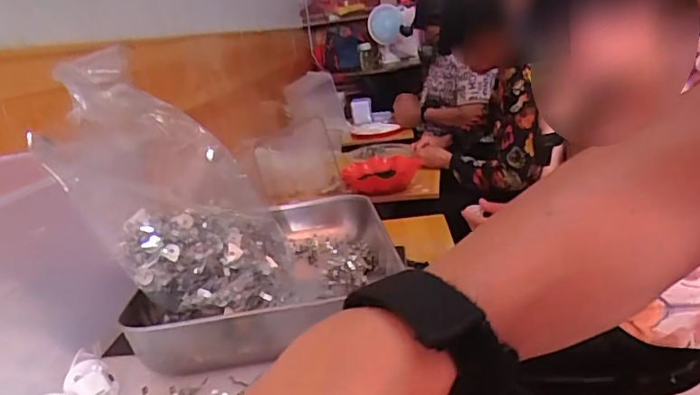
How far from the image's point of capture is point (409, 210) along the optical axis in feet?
5.228

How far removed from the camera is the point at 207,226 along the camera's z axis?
387 mm

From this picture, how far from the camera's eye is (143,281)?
359mm

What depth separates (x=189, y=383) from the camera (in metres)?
0.350

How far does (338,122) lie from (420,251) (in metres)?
1.504

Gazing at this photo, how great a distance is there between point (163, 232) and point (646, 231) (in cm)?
28.2

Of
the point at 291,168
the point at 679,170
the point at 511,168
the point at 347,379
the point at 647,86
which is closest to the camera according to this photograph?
the point at 347,379

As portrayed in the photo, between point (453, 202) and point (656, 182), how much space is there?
143.1 cm

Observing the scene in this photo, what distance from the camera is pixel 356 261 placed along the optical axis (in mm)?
501

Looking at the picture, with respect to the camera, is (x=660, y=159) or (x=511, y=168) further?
(x=511, y=168)

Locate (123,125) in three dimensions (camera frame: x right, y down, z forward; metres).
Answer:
(-0.169, -0.054, 0.402)

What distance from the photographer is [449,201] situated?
163.7cm

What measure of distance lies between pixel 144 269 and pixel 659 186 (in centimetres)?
29.9

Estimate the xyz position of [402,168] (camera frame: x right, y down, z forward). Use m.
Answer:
(0.164, -0.089, 1.675)

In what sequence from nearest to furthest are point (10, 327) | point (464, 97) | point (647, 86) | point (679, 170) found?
point (679, 170) → point (10, 327) → point (647, 86) → point (464, 97)

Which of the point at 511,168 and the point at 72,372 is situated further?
the point at 511,168

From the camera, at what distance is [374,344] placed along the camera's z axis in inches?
6.47

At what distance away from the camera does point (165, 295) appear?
364mm

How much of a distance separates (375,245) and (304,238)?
3.16 inches

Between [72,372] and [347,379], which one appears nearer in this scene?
[347,379]

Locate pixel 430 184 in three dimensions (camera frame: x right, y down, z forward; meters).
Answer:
(0.236, -0.039, 1.588)

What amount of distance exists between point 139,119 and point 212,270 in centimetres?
13.6

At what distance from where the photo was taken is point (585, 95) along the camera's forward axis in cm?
126.0
